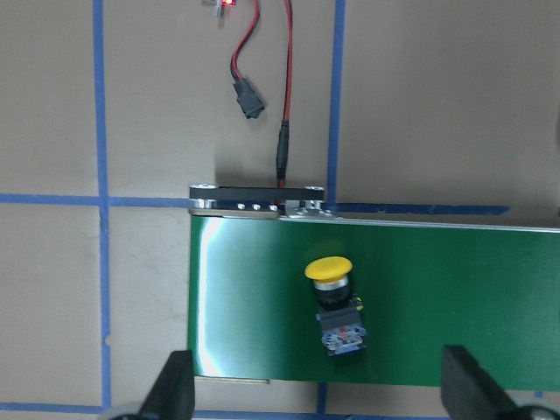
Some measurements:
Input: Would the point at (3, 375) be more than 20cm from the camera in this shot? Reply YES or NO.
Output: YES.
Input: Would the point at (455, 367) be more than 7.8cm from the camera in this shot? Reply YES or NO.
Output: YES.
Input: Would the point at (129, 333) be more than 30cm from the camera in this shot? Reply YES or NO.
Output: YES.
Input: Would the point at (122, 377) be more than 100cm from the camera in this shot? Reply YES or NO.
Output: NO.
Input: Would the point at (201, 364) be more than 67cm from the camera in this shot? Reply YES or NO.
Output: NO.
Input: Would the point at (358, 270) be more than 56cm from the camera in this shot? Reply YES or NO.
Output: NO.
